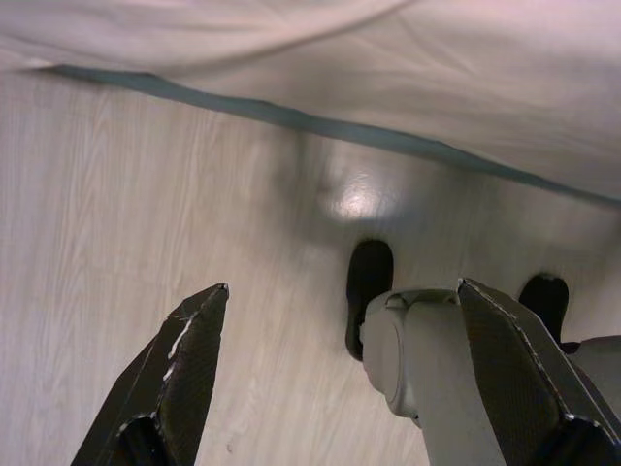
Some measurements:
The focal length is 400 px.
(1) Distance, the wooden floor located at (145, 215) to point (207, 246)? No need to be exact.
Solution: 11 centimetres
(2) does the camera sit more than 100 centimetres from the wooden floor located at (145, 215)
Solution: no
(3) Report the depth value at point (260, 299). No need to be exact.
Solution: 64 centimetres
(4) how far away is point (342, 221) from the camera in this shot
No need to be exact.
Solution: 62 centimetres
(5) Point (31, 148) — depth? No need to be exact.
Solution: 62 centimetres
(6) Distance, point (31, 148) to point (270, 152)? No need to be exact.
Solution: 38 centimetres
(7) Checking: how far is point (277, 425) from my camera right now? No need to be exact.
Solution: 67 centimetres
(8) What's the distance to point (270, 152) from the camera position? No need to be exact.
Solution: 60 centimetres
